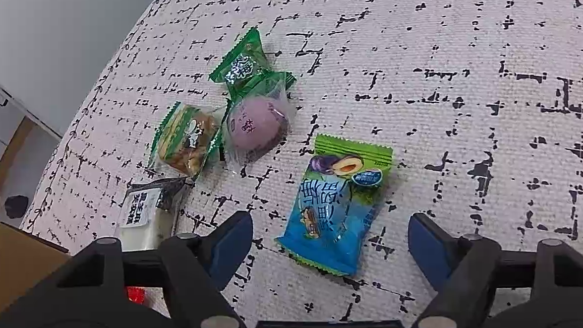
In this image, is the blue-green plum packet @ (336, 205) narrower than 0.091 m? -> Yes
